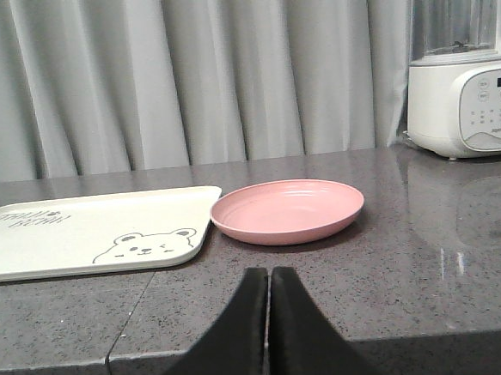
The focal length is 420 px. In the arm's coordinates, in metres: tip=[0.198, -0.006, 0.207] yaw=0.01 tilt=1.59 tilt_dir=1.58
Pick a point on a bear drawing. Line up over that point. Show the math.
Bear drawing: pixel (131, 246)
Going straight down, the gripper lands: below the image
Error right in the image ≈ -0.181 m
Error up in the image ≈ 0.367 m
Image right, in the arm's axes = (cos(yaw), sin(yaw)) = (cos(0.01), sin(0.01)) = (1.000, 0.010)
Image up, in the arm's axes = (-sin(yaw), cos(yaw)) = (-0.010, 1.000)
Move = error right × image right + error up × image up = -0.181 × (1.000, 0.010) + 0.367 × (-0.010, 1.000) = (-0.185, 0.365) m
Goal = tip + move = (0.198, -0.006) + (-0.185, 0.365) = (0.013, 0.359) m
Distance to move = √((-0.185)² + 0.365²) = 0.409 m
Lined up before moving (within 0.02 m)? 0.409 ≥ 0.02, so no
